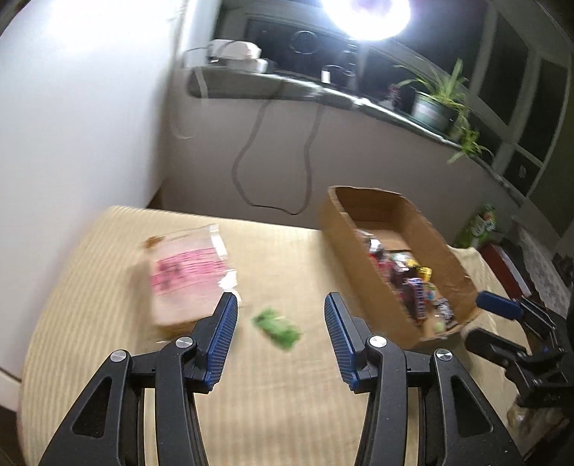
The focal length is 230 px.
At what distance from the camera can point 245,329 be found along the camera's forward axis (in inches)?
8.27

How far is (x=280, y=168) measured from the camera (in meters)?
0.601

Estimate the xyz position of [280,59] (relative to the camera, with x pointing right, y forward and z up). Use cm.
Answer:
(-2.9, 100.4, 95.3)

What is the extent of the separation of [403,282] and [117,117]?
49.2cm

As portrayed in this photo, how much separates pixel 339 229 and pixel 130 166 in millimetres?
408

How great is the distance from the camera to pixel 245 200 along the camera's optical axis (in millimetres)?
651

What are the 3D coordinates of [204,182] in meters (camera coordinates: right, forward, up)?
(-0.228, 0.606, 0.141)

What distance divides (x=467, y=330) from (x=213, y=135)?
0.672m

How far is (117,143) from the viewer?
0.301 m

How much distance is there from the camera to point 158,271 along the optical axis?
0.195 metres

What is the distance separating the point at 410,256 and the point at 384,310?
0.185 meters

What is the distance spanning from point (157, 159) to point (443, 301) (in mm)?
664

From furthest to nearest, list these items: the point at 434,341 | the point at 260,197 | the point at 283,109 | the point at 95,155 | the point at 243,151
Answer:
the point at 260,197 → the point at 243,151 → the point at 283,109 → the point at 95,155 → the point at 434,341

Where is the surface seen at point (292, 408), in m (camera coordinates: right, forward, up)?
(0.005, 0.158, -0.152)

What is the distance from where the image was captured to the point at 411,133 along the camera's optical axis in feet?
1.819

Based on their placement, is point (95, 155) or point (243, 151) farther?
point (243, 151)

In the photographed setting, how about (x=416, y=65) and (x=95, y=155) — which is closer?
(x=95, y=155)

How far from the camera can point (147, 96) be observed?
351 mm

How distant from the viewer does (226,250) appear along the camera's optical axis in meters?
0.280

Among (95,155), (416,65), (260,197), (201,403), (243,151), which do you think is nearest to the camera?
(201,403)

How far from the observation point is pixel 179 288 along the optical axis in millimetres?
189

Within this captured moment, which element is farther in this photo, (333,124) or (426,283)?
(333,124)

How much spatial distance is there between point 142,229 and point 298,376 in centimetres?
26.1
